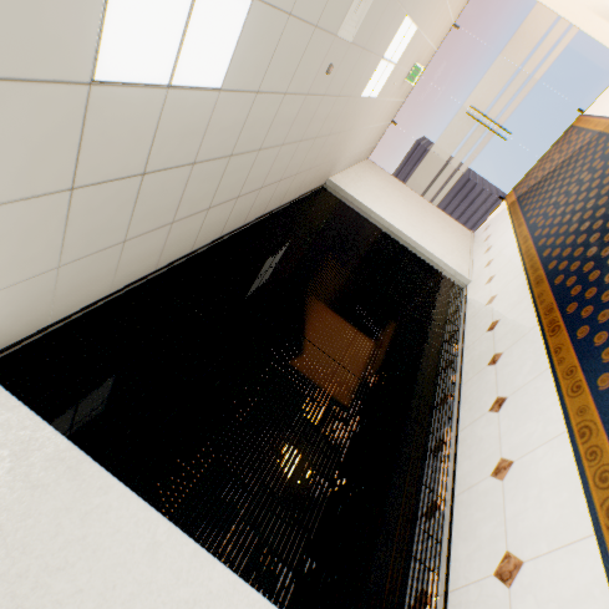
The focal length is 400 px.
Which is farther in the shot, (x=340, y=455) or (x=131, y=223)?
(x=340, y=455)

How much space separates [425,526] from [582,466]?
1.17 meters

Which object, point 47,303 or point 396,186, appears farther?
point 396,186

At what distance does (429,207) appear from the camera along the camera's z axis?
9101 mm

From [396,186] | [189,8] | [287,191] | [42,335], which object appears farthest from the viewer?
[396,186]

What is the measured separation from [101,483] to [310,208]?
4.97 meters

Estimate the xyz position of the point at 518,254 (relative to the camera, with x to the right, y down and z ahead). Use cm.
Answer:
(296, -68, 565)

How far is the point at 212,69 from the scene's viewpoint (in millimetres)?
2263

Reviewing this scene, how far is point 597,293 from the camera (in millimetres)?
3310

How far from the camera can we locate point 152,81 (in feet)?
6.30

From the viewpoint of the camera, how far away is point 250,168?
368cm

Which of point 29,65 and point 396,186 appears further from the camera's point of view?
point 396,186

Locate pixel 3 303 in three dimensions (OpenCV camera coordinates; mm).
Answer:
(-1519, -5, 1956)

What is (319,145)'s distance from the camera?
5.17m

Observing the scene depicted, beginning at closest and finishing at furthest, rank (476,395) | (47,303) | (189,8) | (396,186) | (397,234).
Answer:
(189,8) → (47,303) → (476,395) → (397,234) → (396,186)

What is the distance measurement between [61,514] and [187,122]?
2.15 metres

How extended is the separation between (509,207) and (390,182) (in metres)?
2.47

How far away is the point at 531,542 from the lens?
2220mm

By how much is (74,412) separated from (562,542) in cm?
270

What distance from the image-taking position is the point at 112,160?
2013 millimetres

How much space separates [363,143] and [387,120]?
1.23 m

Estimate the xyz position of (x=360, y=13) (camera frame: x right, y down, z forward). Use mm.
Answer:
(486, -2559, 3605)

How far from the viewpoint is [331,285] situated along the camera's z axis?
4737mm
